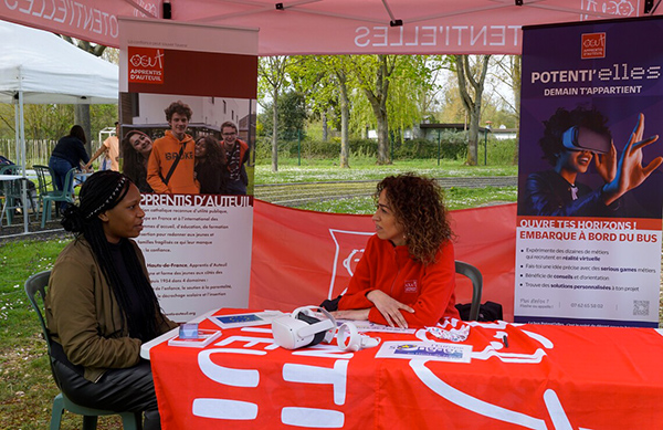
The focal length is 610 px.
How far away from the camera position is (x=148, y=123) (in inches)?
152

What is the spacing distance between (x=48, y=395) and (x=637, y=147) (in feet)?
12.7

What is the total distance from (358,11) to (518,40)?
1229 millimetres

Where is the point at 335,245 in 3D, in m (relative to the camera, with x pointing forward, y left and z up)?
(4.93, -0.03, -0.25)

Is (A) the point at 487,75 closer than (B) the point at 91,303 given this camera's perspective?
No

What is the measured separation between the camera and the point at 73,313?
209 centimetres

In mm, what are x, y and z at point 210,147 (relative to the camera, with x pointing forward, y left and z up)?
(3961, 791, 441)

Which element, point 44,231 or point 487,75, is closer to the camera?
point 44,231

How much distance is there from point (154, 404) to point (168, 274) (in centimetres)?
182

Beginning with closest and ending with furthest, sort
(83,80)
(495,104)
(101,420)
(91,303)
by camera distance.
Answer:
(91,303), (101,420), (83,80), (495,104)

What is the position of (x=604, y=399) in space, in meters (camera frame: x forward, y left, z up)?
(1.68, -0.76, -0.51)

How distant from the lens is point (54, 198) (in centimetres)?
927

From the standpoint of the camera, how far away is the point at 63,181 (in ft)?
32.0

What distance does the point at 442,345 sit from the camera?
2045 mm

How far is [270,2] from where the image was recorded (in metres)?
4.55

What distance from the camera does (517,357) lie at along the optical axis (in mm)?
1927

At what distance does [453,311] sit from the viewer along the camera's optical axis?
261 centimetres

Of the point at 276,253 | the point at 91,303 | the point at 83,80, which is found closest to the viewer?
the point at 91,303

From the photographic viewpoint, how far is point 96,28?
160 inches

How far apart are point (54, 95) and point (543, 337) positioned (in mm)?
10866

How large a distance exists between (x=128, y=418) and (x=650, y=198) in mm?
2984

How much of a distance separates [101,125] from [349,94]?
1737 centimetres

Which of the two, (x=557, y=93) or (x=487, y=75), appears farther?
(x=487, y=75)
